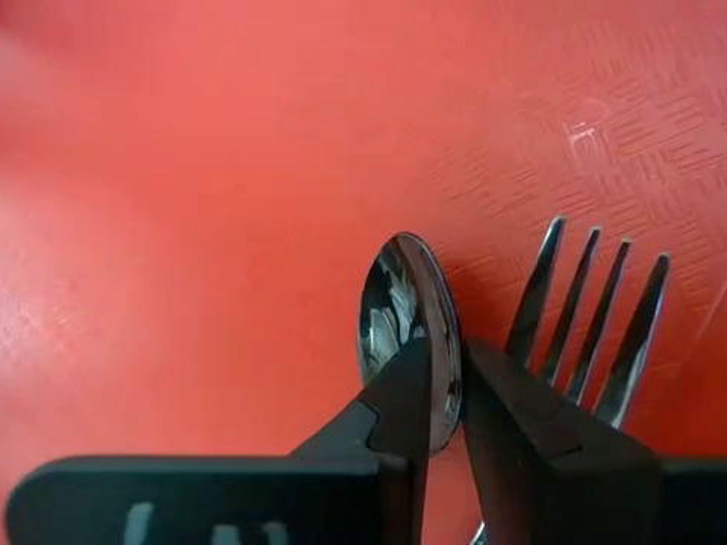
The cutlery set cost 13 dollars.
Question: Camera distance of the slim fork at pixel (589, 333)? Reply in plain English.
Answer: The depth is 100 millimetres.

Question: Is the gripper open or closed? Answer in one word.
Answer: Closed

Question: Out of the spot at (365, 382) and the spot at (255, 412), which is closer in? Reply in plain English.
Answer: It's the spot at (365, 382).

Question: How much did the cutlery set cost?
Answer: The cutlery set cost 13 dollars.

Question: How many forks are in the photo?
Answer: There is one fork in the photo.

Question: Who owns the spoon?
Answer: Can't tell from the photo.

